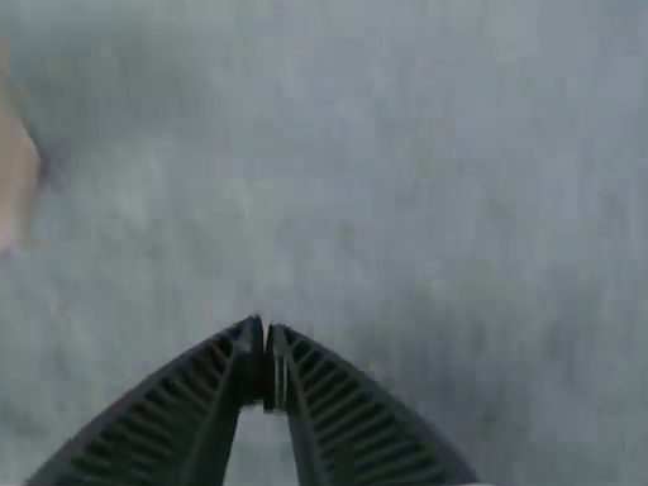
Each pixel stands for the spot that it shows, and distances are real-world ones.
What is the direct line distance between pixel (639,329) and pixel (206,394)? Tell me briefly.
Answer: Straight-line distance, pixel (639,329) to pixel (206,394): 7.7 inches.
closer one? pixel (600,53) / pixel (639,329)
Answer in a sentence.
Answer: Of pixel (600,53) and pixel (639,329), the camera is closer to pixel (639,329).
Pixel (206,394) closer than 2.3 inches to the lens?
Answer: No.
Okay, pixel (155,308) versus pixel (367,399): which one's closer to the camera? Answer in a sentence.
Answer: For pixel (155,308) versus pixel (367,399), closer to the camera is pixel (367,399).
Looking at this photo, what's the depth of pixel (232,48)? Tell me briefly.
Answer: Pixel (232,48) has a depth from the camera of 11.5 inches.
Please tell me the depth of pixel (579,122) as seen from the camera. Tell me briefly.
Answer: The z-distance from the camera to pixel (579,122) is 11.1 inches.
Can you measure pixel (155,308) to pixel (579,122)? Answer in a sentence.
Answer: A string stretched from pixel (155,308) to pixel (579,122) would measure 8.4 inches.
